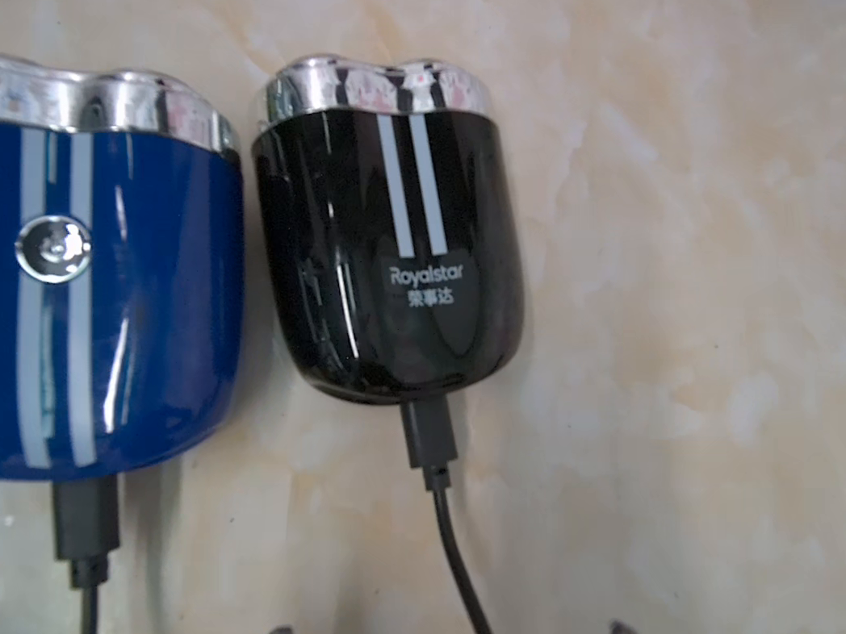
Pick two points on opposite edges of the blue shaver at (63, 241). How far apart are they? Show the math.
True size ≈ 6.4 cm
Endpoints: (56, 481), (69, 71)
Size in the image = √((69 − 56)² + (481 − 71)²) = 410 px
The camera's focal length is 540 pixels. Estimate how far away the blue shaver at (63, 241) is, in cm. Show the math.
Distance from the camera = focal length × true size ÷ size in the image = 540 × 6.4 ÷ 410 = 8.4 cm
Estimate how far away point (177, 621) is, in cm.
11.1
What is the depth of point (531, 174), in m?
0.157
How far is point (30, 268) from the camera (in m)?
0.086
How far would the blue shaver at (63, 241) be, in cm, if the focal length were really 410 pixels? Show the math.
Distance from the camera = focal length × true size ÷ size in the image = 410 × 6.4 ÷ 410 = 6.4 cm
